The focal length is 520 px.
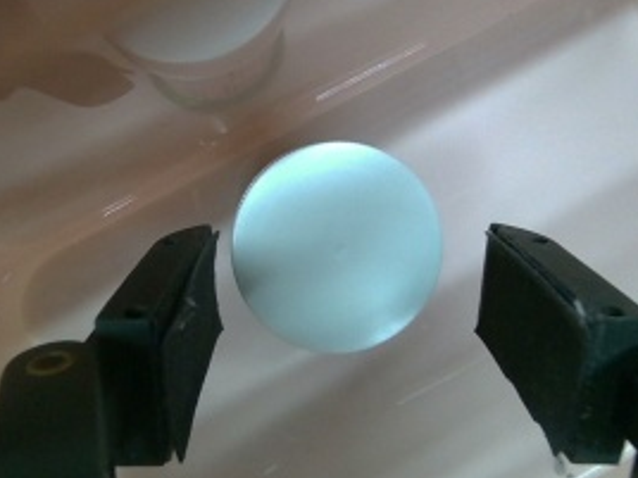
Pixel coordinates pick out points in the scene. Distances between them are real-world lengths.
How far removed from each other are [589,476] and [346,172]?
0.143 m

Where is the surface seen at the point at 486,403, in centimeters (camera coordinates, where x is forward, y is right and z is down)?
(16.5, 5.3, 5.2)

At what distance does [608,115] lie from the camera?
159 mm

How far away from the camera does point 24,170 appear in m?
0.137

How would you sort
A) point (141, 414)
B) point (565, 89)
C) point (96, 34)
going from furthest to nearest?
point (565, 89)
point (96, 34)
point (141, 414)

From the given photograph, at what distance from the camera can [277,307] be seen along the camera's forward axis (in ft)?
0.269

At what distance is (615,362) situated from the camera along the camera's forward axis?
7.1cm

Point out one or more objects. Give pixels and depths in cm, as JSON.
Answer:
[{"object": "whitish round cylinder", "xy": [339, 248], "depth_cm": 9.1}]

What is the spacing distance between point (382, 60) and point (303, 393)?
101 millimetres

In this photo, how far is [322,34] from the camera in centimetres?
14.4

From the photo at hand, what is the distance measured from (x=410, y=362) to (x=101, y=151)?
0.359ft

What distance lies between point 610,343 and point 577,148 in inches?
4.17

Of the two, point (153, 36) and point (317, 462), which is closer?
point (153, 36)

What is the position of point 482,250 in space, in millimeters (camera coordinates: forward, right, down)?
(159, 49, 4)

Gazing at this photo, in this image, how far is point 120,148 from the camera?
0.140 metres

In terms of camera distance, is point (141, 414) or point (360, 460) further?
point (360, 460)

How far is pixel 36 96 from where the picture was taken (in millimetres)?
135

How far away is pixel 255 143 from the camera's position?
0.477 ft
